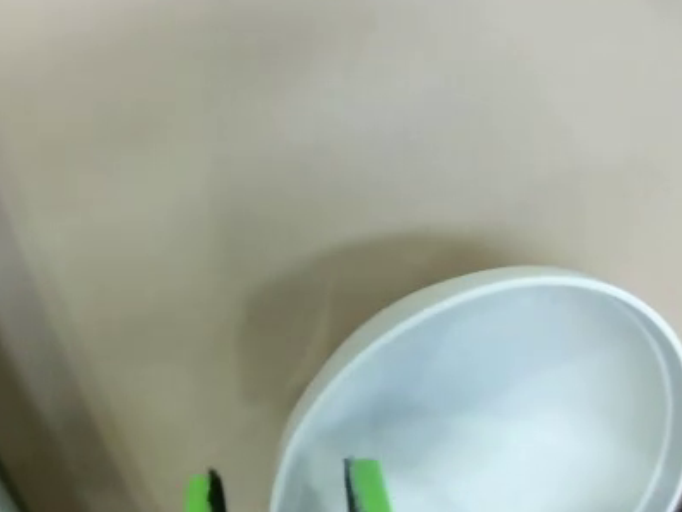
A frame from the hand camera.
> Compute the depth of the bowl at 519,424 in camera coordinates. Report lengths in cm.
~17.7cm
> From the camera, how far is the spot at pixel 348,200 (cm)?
~16.3cm
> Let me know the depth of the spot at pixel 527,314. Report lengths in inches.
~6.4in
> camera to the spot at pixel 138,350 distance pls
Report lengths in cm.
~16.2cm
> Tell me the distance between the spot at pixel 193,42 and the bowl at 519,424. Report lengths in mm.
~140mm
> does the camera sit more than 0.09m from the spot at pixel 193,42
yes
